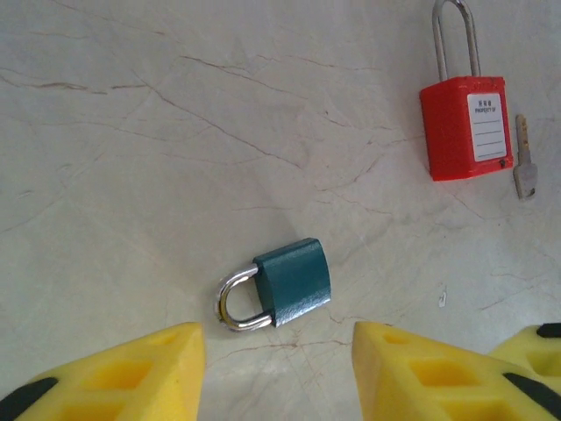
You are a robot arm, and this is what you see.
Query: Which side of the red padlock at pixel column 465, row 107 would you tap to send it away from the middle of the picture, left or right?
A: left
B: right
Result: A: left
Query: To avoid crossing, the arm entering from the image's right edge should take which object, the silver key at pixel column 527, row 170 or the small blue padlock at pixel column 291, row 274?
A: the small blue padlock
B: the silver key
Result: B: the silver key
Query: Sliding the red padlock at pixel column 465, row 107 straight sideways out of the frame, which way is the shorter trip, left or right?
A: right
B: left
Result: A: right
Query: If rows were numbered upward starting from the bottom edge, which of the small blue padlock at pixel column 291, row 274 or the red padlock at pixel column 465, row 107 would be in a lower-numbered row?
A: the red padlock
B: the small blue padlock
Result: B: the small blue padlock
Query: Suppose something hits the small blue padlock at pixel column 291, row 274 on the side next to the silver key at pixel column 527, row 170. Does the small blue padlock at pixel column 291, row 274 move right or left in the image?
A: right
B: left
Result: B: left
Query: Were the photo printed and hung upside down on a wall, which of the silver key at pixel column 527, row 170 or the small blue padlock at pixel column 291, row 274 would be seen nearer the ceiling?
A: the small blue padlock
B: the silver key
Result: A: the small blue padlock
